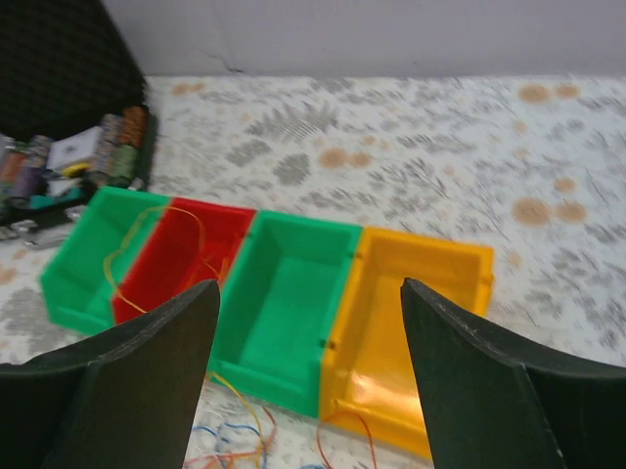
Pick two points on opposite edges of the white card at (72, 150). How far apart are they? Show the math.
Physical size ≈ 9.5 cm
Endpoints: (48, 160), (97, 141)
Apparent size = √((97 - 48)² + (160 - 141)²) = 53 px
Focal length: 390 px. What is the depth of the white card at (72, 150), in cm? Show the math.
Depth = focal length × physical size / apparent size = 390 × 9.5 / 53 = 69.9 cm
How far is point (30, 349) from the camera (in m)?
0.494
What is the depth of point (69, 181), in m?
0.624
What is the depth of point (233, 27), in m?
0.651
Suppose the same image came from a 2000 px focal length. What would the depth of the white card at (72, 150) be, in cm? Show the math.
Depth = focal length × physical size / apparent size = 2000 × 9.5 / 53 = 358.5 cm
